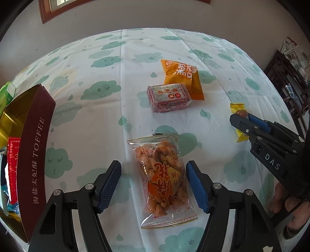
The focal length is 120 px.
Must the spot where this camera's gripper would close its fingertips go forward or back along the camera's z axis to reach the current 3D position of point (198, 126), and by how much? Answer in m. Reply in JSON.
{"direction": "forward", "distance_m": 0.020}

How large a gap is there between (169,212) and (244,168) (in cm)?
11.9

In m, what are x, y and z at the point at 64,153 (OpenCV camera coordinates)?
(-0.118, 0.029, 0.123)

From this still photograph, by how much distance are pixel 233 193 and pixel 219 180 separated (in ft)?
0.191

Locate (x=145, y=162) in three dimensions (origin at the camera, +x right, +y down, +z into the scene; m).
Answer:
(-0.008, 0.028, 0.106)

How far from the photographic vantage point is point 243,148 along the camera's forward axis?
140 millimetres

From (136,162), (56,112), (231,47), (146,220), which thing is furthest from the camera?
(231,47)

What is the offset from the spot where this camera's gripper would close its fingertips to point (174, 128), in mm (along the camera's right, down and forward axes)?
(26, -38, 17)

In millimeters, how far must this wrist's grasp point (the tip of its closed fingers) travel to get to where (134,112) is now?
71

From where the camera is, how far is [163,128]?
0.147 m

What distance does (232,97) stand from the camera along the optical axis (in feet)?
0.608

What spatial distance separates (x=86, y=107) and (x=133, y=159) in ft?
0.351

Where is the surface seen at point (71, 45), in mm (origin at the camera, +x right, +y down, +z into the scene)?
(-322, -334, 286)

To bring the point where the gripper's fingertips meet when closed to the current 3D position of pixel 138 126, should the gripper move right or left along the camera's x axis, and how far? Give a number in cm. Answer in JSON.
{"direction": "left", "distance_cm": 1.9}

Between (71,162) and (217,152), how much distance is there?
0.607ft

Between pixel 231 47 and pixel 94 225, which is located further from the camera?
pixel 231 47

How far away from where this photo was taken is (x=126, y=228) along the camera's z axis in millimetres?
93

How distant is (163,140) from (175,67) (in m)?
0.111

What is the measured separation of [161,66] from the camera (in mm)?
205

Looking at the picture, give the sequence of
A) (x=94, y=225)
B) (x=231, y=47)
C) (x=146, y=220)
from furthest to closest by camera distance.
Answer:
(x=231, y=47)
(x=146, y=220)
(x=94, y=225)

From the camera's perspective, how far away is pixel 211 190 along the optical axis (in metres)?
0.070

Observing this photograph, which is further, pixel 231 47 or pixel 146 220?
pixel 231 47

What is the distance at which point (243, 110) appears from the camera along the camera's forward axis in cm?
14.2

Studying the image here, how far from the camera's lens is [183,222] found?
0.092m

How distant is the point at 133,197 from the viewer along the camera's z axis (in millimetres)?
109

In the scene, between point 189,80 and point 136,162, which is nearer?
point 136,162

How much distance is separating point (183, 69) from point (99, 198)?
0.178 meters
